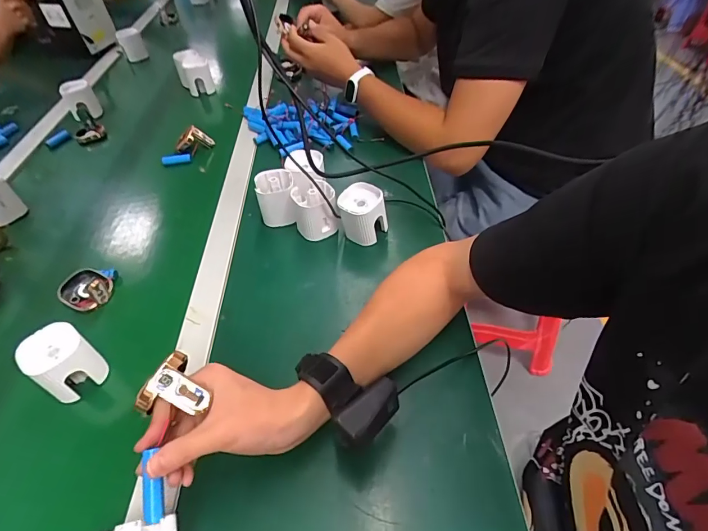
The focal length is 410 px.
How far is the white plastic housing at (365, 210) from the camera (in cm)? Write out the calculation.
Edge pixels: (363, 182), (363, 246)
True size ~ 8.8 cm
Size in the image = 246 - 182 = 64 px
Depth = focal length * true size / size in the image = 410 * 8.8 / 64 = 56.4 cm
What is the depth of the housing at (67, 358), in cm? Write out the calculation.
Edge pixels: (22, 340), (80, 399)
True size ~ 8.7 cm
Size in the image = sqrt((80 - 22)**2 + (399 - 340)**2) = 83 px
Depth = focal length * true size / size in the image = 410 * 8.7 / 83 = 43.0 cm
